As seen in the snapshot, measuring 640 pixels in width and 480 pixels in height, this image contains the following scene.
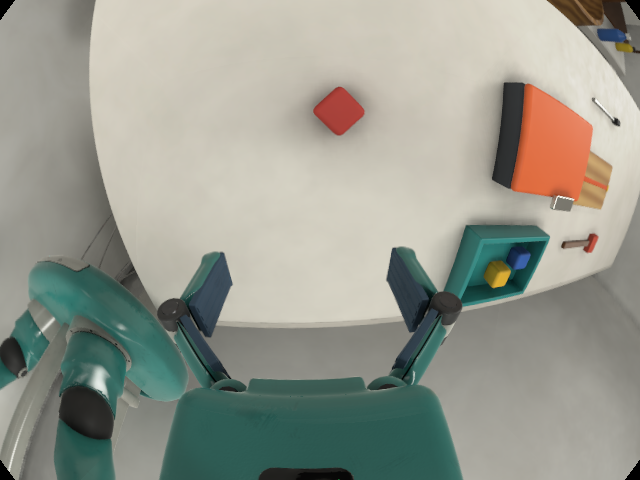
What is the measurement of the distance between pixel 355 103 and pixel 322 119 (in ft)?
0.119

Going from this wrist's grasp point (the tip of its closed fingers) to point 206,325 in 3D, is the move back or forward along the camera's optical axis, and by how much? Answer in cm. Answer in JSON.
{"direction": "back", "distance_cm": 3.8}

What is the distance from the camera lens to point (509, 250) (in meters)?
0.340

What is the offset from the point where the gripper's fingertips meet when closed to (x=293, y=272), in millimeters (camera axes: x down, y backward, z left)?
(33, -208, 32)

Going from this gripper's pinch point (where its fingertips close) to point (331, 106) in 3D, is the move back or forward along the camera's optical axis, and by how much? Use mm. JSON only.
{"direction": "forward", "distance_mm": 64}

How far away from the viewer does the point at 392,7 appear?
16.3 cm

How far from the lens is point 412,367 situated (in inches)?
2.72

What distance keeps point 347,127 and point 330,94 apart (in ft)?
0.123

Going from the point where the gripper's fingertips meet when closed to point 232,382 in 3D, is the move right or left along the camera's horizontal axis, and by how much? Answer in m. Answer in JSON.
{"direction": "left", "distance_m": 0.020}

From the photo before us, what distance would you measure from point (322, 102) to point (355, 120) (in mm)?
37

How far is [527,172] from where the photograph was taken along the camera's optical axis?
0.214 metres

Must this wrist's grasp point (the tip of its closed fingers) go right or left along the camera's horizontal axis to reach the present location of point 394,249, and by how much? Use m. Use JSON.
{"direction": "right", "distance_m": 0.049}

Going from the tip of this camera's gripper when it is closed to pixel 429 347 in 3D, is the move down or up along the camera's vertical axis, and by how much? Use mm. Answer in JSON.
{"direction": "down", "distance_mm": 26}

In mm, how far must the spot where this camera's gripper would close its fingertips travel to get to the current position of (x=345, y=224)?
179

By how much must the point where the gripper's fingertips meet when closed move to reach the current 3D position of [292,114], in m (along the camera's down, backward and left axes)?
(-0.155, -0.097, 0.024)

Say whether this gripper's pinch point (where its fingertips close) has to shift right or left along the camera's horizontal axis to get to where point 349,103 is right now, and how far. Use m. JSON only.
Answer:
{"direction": "right", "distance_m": 0.035}

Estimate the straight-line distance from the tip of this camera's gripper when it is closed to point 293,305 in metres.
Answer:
0.264

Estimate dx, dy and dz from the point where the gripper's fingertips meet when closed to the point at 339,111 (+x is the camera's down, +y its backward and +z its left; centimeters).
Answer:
(-13.9, -6.7, -2.6)

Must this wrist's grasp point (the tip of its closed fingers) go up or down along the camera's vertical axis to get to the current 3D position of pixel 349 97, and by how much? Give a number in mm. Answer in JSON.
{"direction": "up", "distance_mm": 153}

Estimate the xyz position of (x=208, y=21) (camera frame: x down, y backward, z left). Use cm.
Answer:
(-25.1, -16.2, 12.8)
